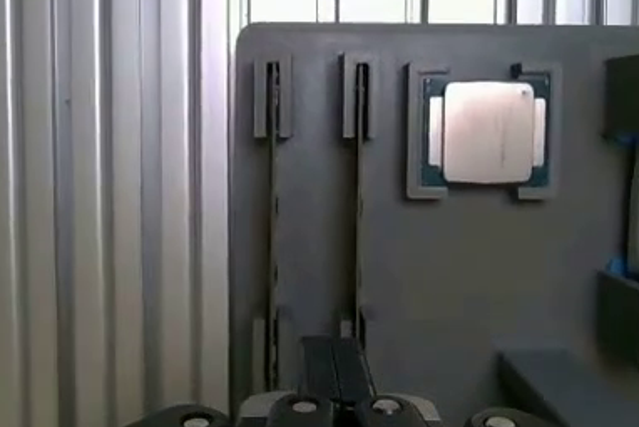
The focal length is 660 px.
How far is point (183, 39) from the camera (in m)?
0.30
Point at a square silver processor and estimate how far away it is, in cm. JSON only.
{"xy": [489, 143], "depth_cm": 27.4}
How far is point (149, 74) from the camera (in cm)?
29.8
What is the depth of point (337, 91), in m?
0.29
